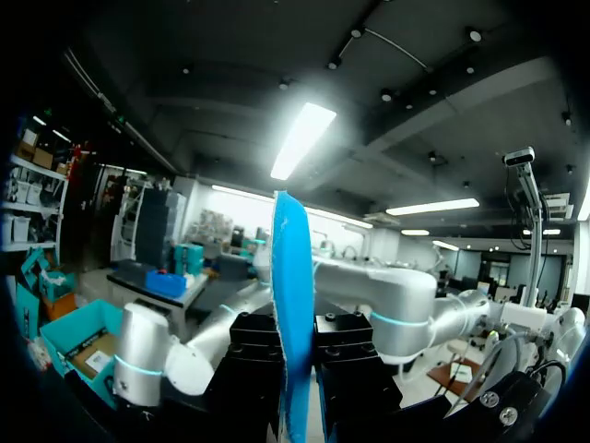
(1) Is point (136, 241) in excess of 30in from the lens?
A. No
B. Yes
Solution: B
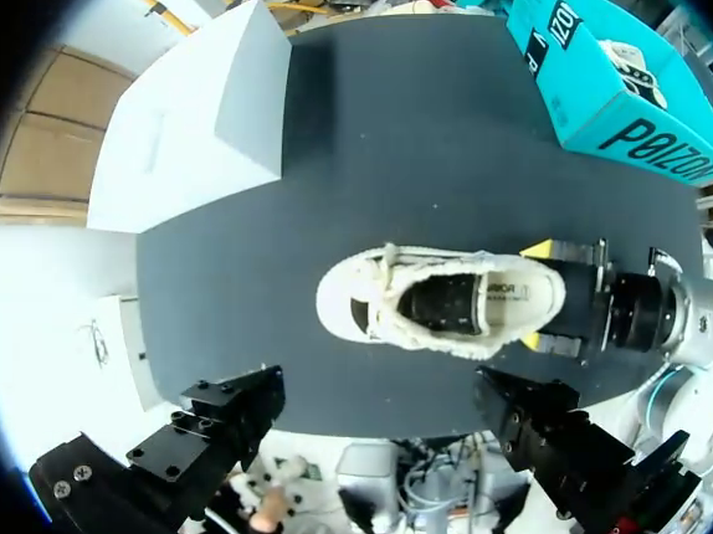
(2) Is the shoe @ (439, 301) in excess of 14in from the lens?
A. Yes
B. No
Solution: B
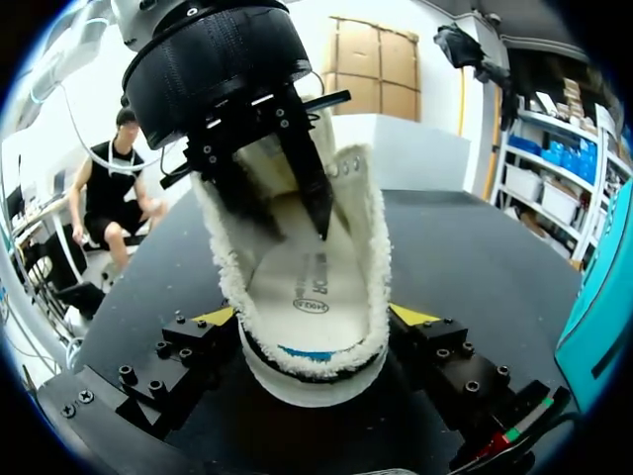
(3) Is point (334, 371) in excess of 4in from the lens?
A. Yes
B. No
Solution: B
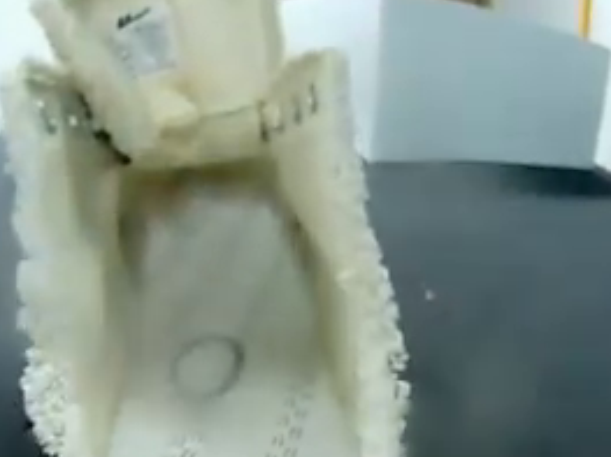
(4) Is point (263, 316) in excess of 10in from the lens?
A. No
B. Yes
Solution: A
